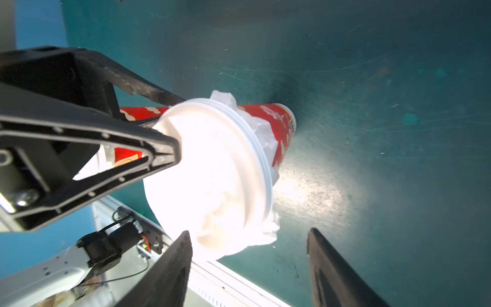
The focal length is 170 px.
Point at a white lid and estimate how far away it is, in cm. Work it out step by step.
Position in the image: (210, 196)
Edge pixels: (172, 107), (241, 250)
Size in pixels = √((241 - 172)² + (250 - 107)²) = 159 px
True size ≈ 9.1 cm
Distance = focal length · true size / size in pixels = 170 · 9.1 / 159 = 9.7 cm
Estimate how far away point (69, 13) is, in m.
0.47
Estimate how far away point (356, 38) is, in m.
0.19
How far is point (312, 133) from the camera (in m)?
0.24
